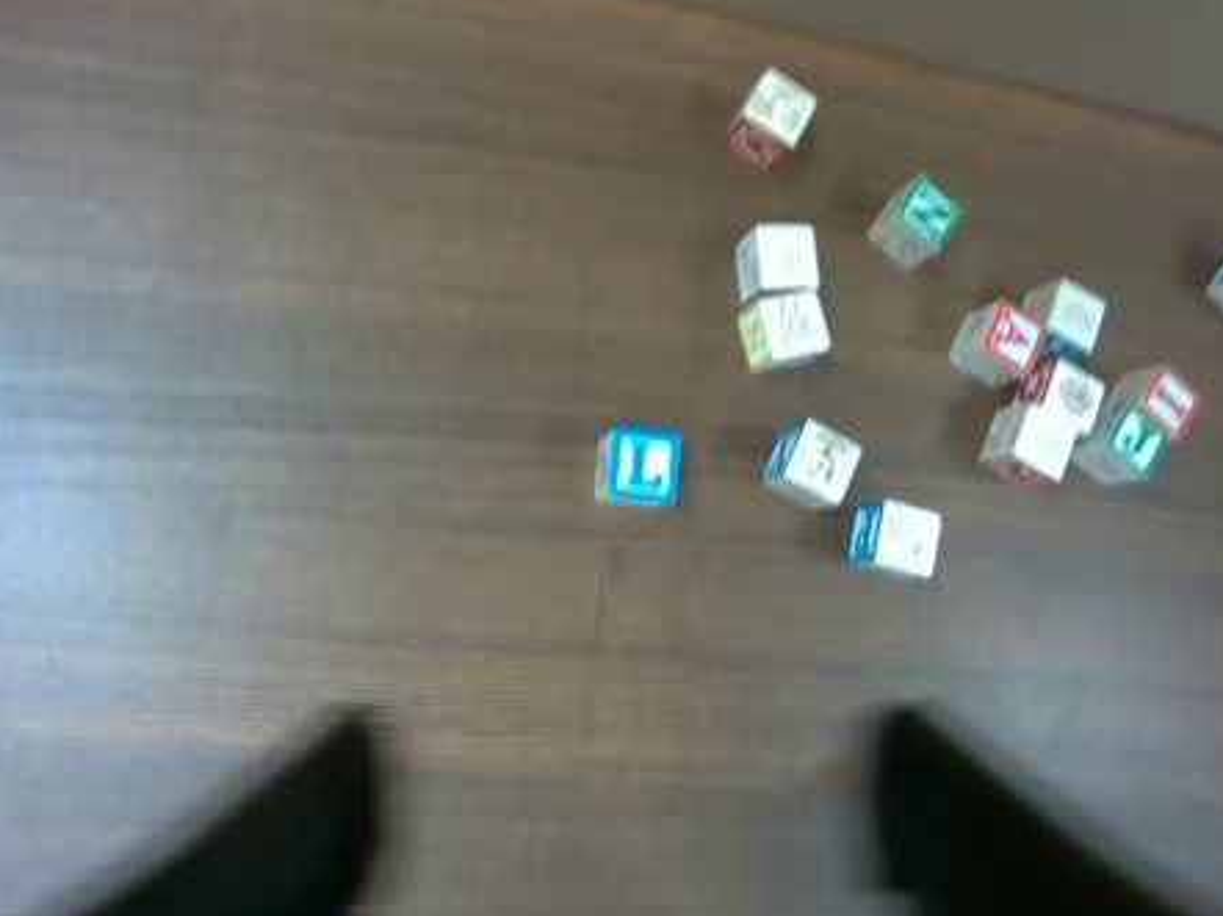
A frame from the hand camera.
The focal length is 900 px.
How wide is the blue-faced wooden cube at (643, 452) where the fingers would close on it? 0.035m
Please check if the pale wooden cube at (778, 250)'s width goes beyond 0.09m. Write 1 for yes and 0 for no. 0
